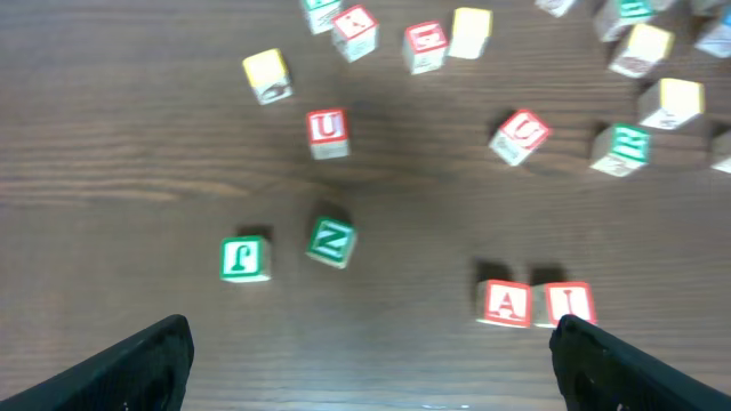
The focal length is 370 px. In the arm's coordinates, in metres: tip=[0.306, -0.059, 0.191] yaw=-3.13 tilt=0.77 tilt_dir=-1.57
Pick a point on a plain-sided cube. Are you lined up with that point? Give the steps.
Plain-sided cube: pixel (671, 103)
Going straight down, the gripper lands at: (363, 331)
Gap right in the picture ≈ 0.256 m
Gap up in the picture ≈ 0.184 m
Picture right, in the arm's axes = (cos(yaw), sin(yaw)) = (cos(-3.13), sin(-3.13)) = (-1.000, -0.012)
Picture up, in the arm's axes = (-sin(yaw), cos(yaw)) = (0.012, -1.000)
Move = gap right × picture right + gap up × picture up = 0.256 × (-1.000, -0.012) + 0.184 × (0.012, -1.000) = (-0.254, -0.187) m
Goal = tip + move = (0.306, -0.059) + (-0.254, -0.187) = (0.052, -0.246) m
Length of the move = √((-0.254)² + (-0.187)²) = 0.315 m
Lined up (within 0.02 m)? 0.315 ≥ 0.02, so no
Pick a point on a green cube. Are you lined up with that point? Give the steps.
Green cube: pixel (331, 246)
Going straight down, the gripper lands at: (363, 331)
Gap right in the picture ≈ -0.024 m
Gap up in the picture ≈ 0.059 m
Picture right, in the arm's axes = (cos(yaw), sin(yaw)) = (cos(-3.13), sin(-3.13)) = (-1.000, -0.012)
Picture up, in the arm's axes = (-sin(yaw), cos(yaw)) = (0.012, -1.000)
Move = gap right × picture right + gap up × picture up = -0.024 × (-1.000, -0.012) + 0.059 × (0.012, -1.000) = (0.025, -0.059) m
Goal = tip + move = (0.306, -0.059) + (0.025, -0.059) = (0.331, -0.118) m
Length of the move = √(0.025² + (-0.059)²) = 0.064 m
Lined up (within 0.02 m)? 0.064 ≥ 0.02, so no
